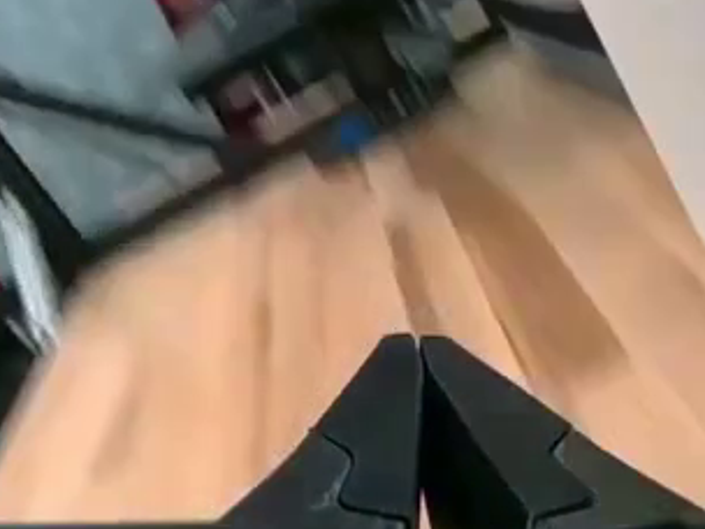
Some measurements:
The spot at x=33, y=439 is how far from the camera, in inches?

about 20.9 inches

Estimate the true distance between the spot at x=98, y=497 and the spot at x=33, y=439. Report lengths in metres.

about 0.132 metres

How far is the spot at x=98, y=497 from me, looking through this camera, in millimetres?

about 427 millimetres

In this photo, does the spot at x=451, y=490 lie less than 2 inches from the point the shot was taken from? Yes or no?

no

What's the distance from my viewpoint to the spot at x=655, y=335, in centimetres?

about 31.3 centimetres

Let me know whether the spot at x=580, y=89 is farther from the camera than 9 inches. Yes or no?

yes

